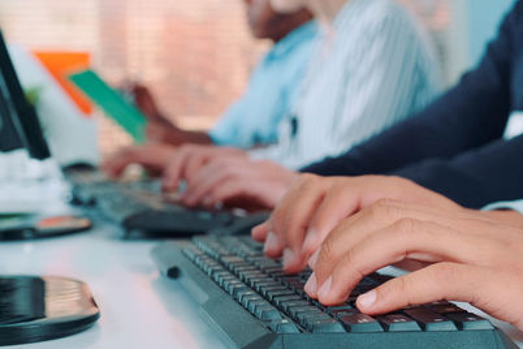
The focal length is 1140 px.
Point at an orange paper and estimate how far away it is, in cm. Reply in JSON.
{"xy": [64, 69], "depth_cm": 202.2}
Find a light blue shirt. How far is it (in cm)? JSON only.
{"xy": [268, 93], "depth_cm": 236.2}
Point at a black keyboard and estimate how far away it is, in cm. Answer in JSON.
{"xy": [308, 324], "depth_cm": 74.2}
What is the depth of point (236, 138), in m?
2.446
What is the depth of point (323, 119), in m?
1.750
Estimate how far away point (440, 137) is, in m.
1.428
